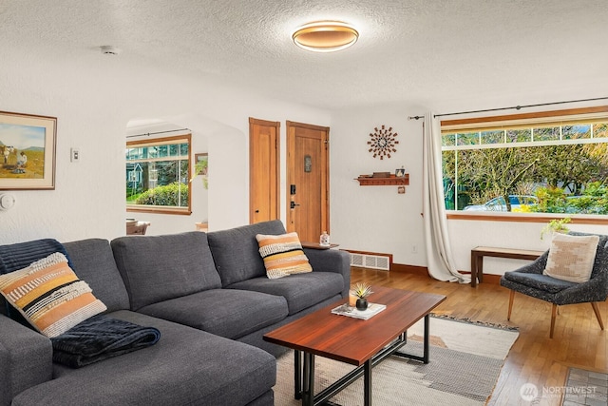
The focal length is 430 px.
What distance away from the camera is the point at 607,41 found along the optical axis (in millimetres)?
3375

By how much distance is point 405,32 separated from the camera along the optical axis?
312cm

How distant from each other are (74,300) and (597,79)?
5.21 meters

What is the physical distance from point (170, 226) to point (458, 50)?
20.8 feet

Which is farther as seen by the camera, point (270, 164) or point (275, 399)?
point (270, 164)

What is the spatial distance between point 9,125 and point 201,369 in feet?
9.19

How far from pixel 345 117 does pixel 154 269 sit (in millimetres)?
4399

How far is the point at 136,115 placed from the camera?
4250mm

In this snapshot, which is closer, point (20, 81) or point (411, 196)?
point (20, 81)

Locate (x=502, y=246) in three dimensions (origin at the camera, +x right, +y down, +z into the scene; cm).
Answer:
(251, 55, 550)

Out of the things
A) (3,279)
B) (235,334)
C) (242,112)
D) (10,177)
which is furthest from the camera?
(242,112)

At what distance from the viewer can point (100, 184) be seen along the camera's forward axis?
13.1 ft

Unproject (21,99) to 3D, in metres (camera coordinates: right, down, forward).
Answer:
(-2.28, -0.83, 3.50)

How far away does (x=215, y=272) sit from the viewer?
3430mm

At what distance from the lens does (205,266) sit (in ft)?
11.0

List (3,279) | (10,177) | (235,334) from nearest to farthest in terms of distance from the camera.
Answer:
(3,279)
(235,334)
(10,177)

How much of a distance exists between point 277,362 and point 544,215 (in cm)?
391

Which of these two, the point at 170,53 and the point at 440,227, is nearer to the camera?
the point at 170,53

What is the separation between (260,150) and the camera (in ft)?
18.1

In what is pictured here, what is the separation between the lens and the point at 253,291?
330 cm

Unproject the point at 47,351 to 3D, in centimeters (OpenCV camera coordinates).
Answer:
(-109, 63, 185)

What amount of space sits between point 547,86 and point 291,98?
2969mm

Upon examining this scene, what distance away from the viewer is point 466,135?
579 centimetres
